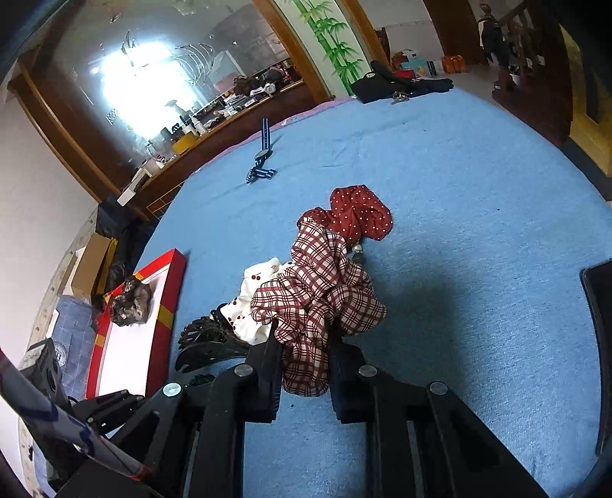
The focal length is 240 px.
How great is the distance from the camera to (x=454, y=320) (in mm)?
142

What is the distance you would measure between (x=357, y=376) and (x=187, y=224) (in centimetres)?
50.5

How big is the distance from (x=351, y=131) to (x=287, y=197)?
19.8cm

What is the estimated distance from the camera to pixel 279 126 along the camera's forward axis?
1.960ft

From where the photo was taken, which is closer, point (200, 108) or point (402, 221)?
point (402, 221)

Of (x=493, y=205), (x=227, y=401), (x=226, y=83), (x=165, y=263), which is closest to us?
(x=227, y=401)

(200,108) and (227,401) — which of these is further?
(200,108)

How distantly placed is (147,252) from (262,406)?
24.09 inches

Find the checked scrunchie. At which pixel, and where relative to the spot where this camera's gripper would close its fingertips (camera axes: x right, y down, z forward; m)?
[320, 291], offset (0.008, -0.024, -0.019)

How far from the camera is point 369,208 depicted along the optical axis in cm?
21.3

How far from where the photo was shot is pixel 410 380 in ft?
0.441

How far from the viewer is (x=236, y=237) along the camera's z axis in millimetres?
338

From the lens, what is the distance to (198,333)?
0.209 meters

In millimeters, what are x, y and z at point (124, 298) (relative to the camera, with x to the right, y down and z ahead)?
(-300, 57, 311)

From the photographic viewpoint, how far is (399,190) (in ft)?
0.797

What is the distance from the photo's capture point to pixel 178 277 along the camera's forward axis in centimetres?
33.9

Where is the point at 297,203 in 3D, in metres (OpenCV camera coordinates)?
(-0.007, -0.083, 0.315)

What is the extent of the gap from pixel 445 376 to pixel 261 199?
0.350m
